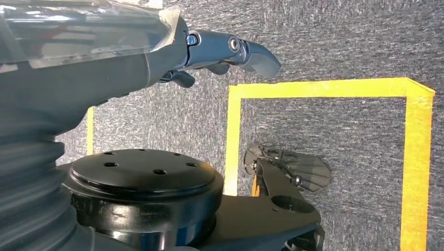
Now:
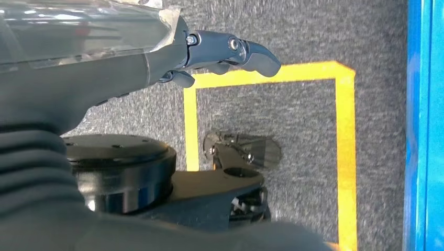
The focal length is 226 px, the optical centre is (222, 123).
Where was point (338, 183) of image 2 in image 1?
[402, 222]
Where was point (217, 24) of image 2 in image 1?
[269, 33]
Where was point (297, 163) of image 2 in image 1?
[350, 190]
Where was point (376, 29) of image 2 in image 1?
out of view
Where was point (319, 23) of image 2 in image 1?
[390, 33]
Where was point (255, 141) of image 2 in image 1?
[301, 160]
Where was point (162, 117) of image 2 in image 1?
[204, 125]
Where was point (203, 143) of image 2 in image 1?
[245, 155]
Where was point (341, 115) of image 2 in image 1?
[411, 141]
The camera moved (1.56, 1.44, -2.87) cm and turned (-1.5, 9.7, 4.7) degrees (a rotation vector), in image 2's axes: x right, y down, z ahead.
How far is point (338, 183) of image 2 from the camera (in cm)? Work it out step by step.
In image 1: (402, 222)
Lens distortion: small
Corrected for the turn = (402, 222) rotated by (1.5, -9.7, -4.7) degrees = (351, 193)
Disparity in x = 351 - 338 = 13 px
Pixels from centre = 351 - 222 = 129 px
Depth = (focal length × move right - pixels from centre × move ahead) / disparity = (226 × 1.56 - 129 × (-2.87)) / 13 = (352.56 - (-370.23)) / 13 = 722.79 / 13 = 55.6 cm
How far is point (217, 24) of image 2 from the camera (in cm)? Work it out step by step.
In image 1: (269, 33)
Lens distortion: small
Corrected for the turn = (269, 33) rotated by (1.5, -9.7, -4.7) degrees = (223, 26)
Disparity in x = 223 - 217 = 6 px, too small to triangulate
Depth by eye ≈ 60.6 cm
